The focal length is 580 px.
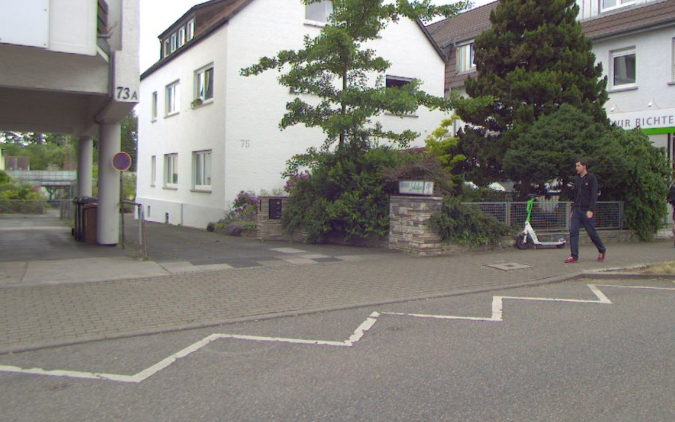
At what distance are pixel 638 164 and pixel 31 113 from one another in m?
15.6

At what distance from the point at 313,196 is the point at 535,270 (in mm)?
5732

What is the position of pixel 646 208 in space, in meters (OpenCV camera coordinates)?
(7.87, -0.07, 14.74)

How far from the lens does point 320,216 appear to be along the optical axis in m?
13.3

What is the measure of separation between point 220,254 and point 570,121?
360 inches

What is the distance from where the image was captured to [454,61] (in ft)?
103

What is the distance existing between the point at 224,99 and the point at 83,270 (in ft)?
37.6

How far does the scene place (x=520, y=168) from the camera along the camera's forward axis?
14.5 m

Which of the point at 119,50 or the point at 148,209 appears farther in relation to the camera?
the point at 148,209

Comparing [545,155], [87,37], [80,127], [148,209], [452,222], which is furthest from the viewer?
[148,209]

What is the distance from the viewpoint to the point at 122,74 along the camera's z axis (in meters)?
10.7

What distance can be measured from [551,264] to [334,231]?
17.4 ft

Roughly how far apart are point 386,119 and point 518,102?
7750 mm

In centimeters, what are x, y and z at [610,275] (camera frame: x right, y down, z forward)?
(444, 100, 947)

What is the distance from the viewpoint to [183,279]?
8.36 metres

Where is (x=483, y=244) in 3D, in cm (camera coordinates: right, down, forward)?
(304, 67, 1215)

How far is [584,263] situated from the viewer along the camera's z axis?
33.0 feet

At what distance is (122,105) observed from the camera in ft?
38.0

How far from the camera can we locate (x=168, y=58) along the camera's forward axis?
25462 millimetres

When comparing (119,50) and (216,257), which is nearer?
(216,257)

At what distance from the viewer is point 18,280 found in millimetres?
7951

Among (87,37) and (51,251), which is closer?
(87,37)

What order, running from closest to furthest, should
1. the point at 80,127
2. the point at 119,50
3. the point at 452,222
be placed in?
the point at 119,50 < the point at 452,222 < the point at 80,127
